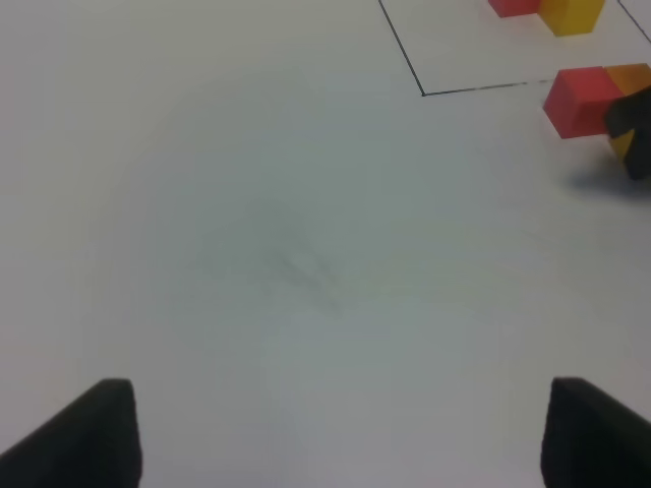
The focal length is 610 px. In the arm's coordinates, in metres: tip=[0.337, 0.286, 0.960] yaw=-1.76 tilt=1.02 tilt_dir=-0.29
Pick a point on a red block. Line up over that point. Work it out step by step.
Red block: pixel (578, 101)
Spot straight below the gripper: below the image
Gap right in the image ≈ 0.175 m
Gap up in the image ≈ 0.251 m
Image right, in the arm's axes = (cos(yaw), sin(yaw)) = (cos(-1.76), sin(-1.76)) = (-0.188, -0.982)
Image up, in the arm's axes = (-sin(yaw), cos(yaw)) = (0.982, -0.188)
Move = gap right * image right + gap up * image up = 0.175 * (-0.188, -0.982) + 0.251 * (0.982, -0.188) = (0.214, -0.219) m
New position = tip + move = (0.337, 0.286) + (0.214, -0.219) = (0.551, 0.067) m
Distance to move = sqrt(0.214^2 + (-0.219)^2) = 0.306 m
Lined up to begin with (within 0.02 m)? 0.306 >= 0.02, so no
